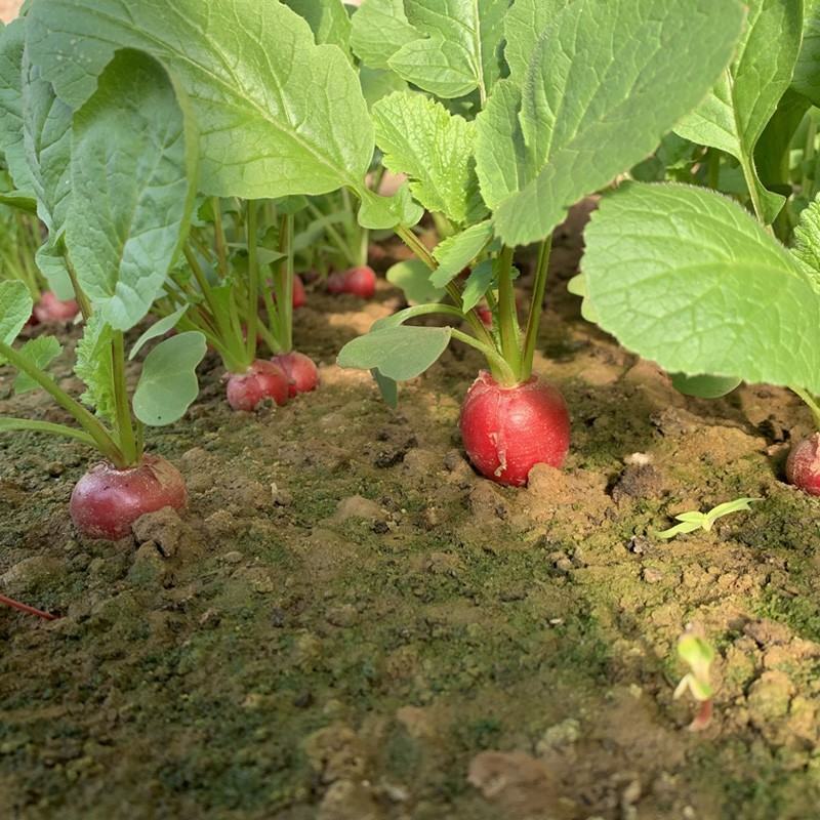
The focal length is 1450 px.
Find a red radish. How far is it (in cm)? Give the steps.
Location: (124, 496)
Edges: (71, 515), (181, 476)
Size in pixels = √((181 − 71)² + (515 − 476)²) = 117 px
Real size ≈ 3.0 cm
Distance from the camera = focal length × real size / size in pixels = 1450 × 3.0 / 117 = 37.2 cm
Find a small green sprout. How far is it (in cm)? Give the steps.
Location: (705, 518)
Edges: (656, 535), (760, 498)
Size in pixels = √((760 − 656)² + (535 − 498)²) = 110 px
Real size ≈ 2.7 cm
Distance from the camera = focal length × real size / size in pixels = 1450 × 2.7 / 110 = 35.6 cm
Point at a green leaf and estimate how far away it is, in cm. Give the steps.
Location: (129, 187)
Edges: (119, 328), (139, 53)
Size in pixels = √((139 − 119)² + (328 − 53)²) = 276 px
Real size ≈ 6.3 cm
Distance from the camera = focal length × real size / size in pixels = 1450 × 6.3 / 276 = 33.1 cm
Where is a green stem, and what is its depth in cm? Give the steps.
Location: (536, 308)
Edges: (524, 380), (547, 237)
Size in pixels = √((547 − 524)² + (380 − 237)²) = 145 px
Real size ≈ 3.9 cm
Distance from the camera = focal length × real size / size in pixels = 1450 × 3.9 / 145 = 39.0 cm
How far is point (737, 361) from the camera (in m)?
0.30
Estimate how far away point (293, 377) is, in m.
0.47
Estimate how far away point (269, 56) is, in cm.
36.3
